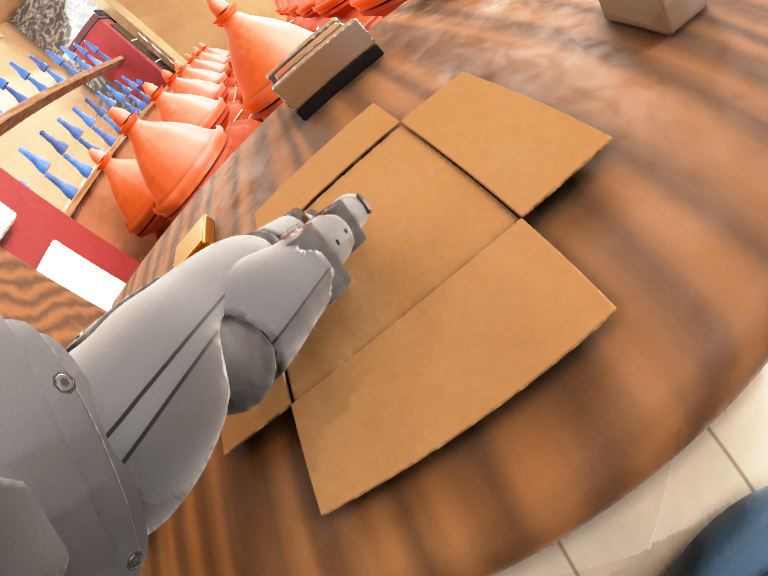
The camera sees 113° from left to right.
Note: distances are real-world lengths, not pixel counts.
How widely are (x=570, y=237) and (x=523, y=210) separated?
0.023 meters

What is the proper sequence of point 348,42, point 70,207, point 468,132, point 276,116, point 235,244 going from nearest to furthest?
1. point 235,244
2. point 468,132
3. point 348,42
4. point 276,116
5. point 70,207

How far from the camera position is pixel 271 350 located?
89 mm

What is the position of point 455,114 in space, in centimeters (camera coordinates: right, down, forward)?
(4.4, -10.7, 22.2)

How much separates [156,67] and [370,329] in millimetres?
5752

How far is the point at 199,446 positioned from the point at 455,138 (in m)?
0.202

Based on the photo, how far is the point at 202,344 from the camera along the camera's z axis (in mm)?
71

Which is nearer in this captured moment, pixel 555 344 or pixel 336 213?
pixel 555 344

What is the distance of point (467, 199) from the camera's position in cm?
18.4

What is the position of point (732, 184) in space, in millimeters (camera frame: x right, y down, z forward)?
(145, -43, 112)

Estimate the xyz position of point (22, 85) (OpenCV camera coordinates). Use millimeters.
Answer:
(-4293, -2405, 2731)

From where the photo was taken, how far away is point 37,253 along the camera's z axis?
0.848 metres

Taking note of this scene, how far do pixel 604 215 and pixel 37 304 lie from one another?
0.391m

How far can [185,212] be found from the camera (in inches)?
21.05

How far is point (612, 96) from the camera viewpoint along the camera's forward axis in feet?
0.560

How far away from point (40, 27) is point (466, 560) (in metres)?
7.025

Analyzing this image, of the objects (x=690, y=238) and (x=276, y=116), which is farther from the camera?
(x=276, y=116)

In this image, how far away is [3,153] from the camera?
2.161 meters

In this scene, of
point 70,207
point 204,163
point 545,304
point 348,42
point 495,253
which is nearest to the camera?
point 545,304

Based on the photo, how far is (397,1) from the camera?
1167 millimetres

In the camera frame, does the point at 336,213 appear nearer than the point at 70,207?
Yes

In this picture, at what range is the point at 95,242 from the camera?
111.9cm
